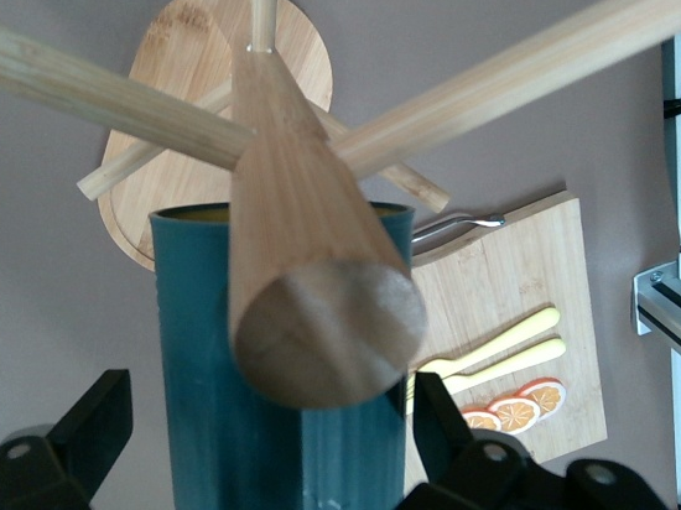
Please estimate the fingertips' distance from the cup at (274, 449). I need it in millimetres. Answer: around 63 millimeters
